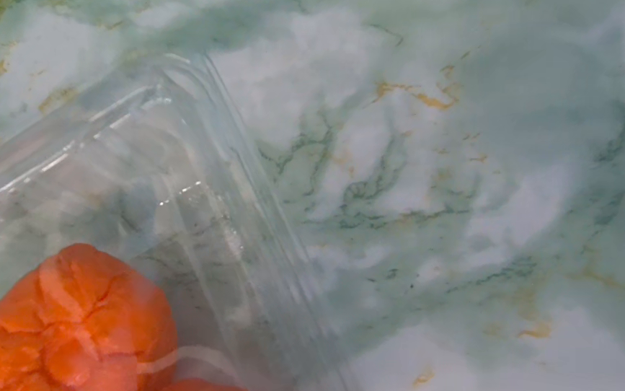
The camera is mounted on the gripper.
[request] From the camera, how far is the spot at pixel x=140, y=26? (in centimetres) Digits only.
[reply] 20.3
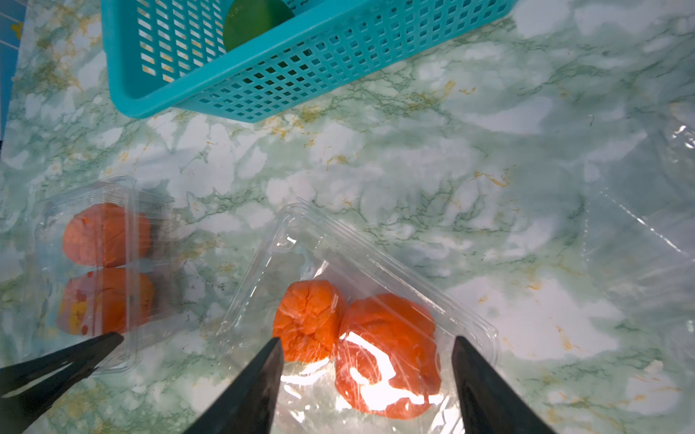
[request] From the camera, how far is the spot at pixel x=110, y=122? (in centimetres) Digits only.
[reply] 33.6
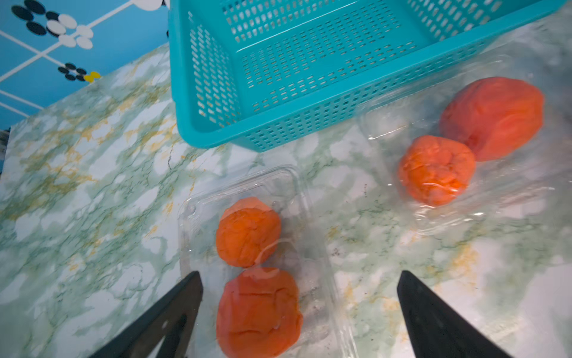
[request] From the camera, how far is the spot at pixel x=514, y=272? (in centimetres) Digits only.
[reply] 18.8
